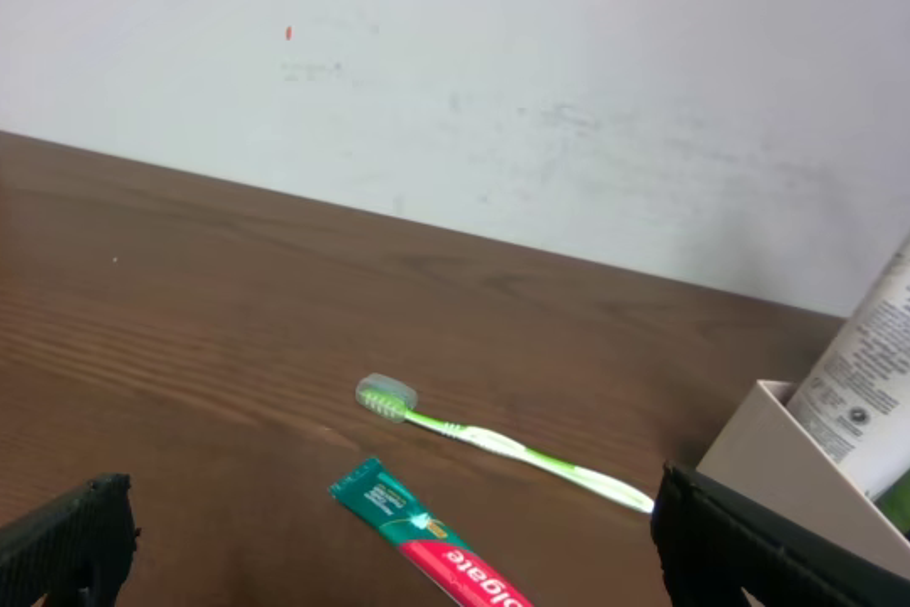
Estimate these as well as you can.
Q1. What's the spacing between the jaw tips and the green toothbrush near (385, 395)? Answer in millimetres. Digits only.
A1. 260

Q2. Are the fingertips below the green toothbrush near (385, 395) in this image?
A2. yes

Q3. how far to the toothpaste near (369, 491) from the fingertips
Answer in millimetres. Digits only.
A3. 205

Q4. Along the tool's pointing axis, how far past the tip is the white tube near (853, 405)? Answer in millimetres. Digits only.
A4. 128

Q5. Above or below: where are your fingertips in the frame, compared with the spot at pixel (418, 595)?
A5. above

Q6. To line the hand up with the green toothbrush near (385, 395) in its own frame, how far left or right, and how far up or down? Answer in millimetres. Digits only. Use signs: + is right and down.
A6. [2, 136]

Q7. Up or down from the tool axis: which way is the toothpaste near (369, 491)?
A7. down

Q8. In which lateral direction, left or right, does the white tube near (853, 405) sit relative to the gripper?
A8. right

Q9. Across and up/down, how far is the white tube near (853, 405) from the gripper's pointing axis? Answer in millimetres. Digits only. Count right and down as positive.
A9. [212, 75]

